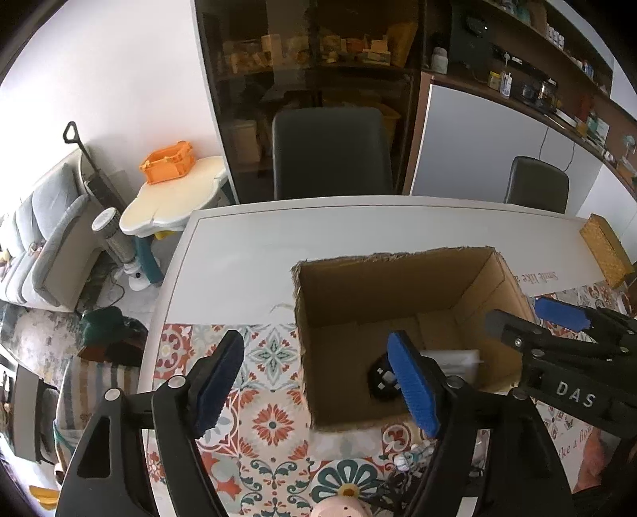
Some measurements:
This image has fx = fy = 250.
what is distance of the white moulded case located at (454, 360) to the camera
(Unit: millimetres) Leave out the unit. 254
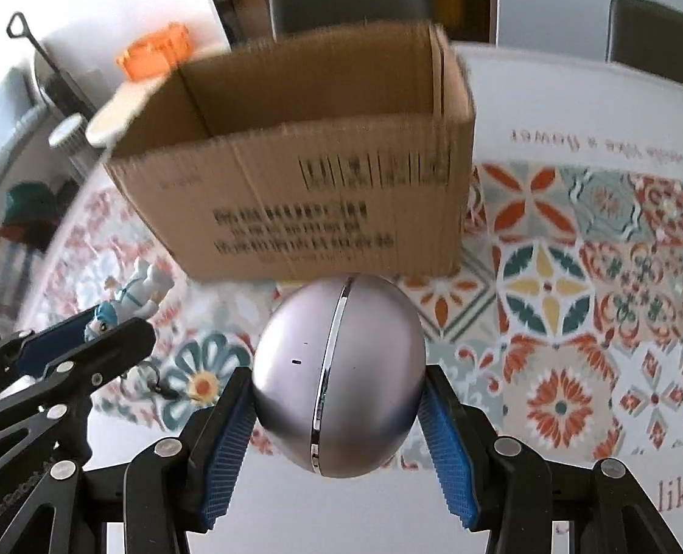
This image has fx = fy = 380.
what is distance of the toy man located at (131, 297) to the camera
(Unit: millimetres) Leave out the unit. 144
